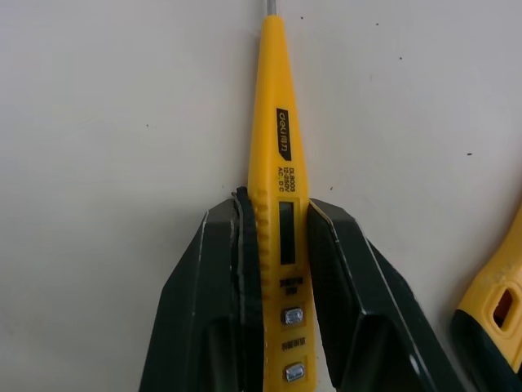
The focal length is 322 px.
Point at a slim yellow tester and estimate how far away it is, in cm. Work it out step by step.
Pixel: (272, 122)
Edges: (251, 204), (308, 200)
Apparent span = sqrt((308 - 251)^2 + (204 - 200)^2) = 57 px
Actual span ≈ 1.7 cm
Distance = focal length * actual span / apparent span = 322 * 1.7 / 57 = 9.6 cm
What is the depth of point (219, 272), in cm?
6.3
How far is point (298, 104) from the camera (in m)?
0.107
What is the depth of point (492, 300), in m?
0.102
